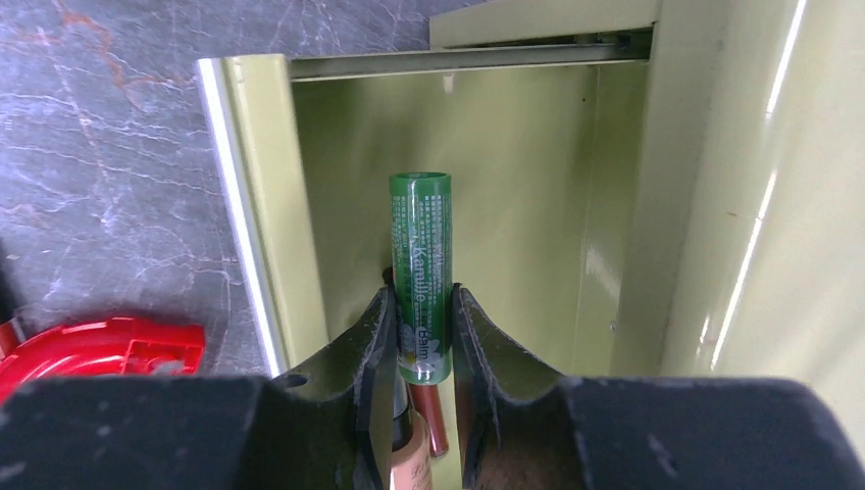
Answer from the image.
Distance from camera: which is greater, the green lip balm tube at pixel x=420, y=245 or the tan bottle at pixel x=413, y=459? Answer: The tan bottle, by depth.
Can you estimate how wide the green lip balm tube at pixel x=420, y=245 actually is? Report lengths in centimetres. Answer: About 1.7 cm, judging by the image.
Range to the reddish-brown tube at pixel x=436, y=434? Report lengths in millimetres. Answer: Maybe 203 mm.
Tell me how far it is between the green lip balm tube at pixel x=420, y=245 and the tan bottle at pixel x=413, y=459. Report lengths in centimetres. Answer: ~10.5 cm
